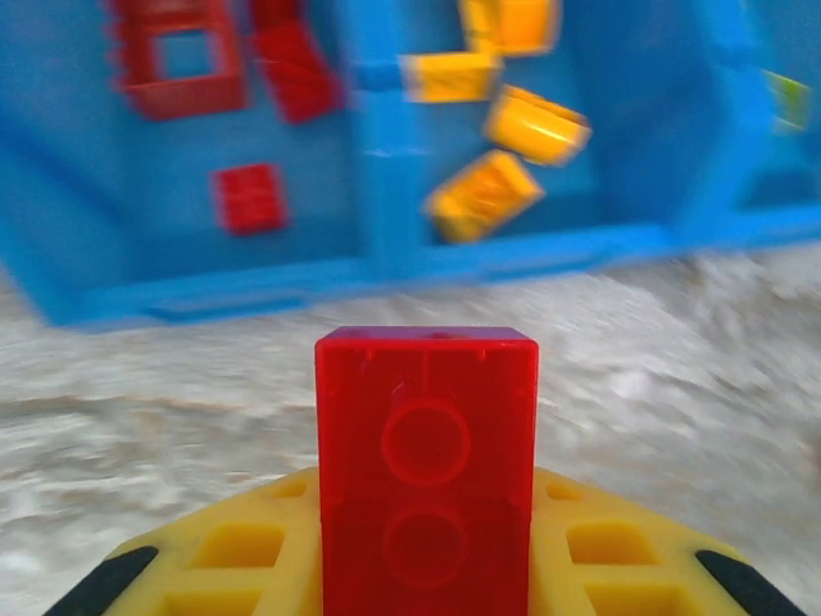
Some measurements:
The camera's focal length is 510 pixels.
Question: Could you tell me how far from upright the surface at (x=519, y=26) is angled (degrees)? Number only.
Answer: 36

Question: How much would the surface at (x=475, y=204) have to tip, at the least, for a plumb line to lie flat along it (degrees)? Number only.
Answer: 85

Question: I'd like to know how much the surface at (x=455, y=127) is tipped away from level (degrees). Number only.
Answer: 1

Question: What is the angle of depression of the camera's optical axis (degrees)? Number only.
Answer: 78

